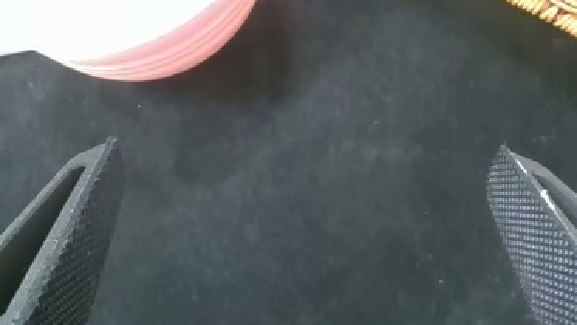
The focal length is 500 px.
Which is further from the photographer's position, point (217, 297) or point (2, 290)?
point (217, 297)

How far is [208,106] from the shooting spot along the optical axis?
0.925 feet

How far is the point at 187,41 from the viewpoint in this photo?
0.23 m

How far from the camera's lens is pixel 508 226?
11.5 centimetres

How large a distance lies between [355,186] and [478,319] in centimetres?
8.2

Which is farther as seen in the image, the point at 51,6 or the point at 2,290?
the point at 51,6

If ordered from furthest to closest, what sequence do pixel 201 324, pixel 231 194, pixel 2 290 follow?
pixel 231 194
pixel 201 324
pixel 2 290

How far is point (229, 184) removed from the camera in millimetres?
263

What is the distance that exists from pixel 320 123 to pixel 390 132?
3.6cm

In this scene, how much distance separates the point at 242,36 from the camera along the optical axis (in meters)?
0.29

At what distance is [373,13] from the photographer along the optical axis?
0.29m

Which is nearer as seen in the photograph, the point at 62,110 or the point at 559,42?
the point at 559,42

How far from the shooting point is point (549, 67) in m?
0.26

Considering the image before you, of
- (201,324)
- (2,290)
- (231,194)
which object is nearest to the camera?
(2,290)

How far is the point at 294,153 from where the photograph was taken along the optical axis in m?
0.26

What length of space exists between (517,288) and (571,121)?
0.09m

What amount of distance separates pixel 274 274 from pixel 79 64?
5.27 inches

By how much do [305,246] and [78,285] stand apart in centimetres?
15.9

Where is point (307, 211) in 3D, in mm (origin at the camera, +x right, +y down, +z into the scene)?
(9, 25, 251)

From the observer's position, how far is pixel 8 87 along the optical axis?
0.31 m

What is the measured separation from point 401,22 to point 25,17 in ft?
0.63

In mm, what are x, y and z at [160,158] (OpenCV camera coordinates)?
(-71, -2, 275)

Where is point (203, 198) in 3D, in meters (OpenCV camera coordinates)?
(-0.045, 0.019, 0.263)
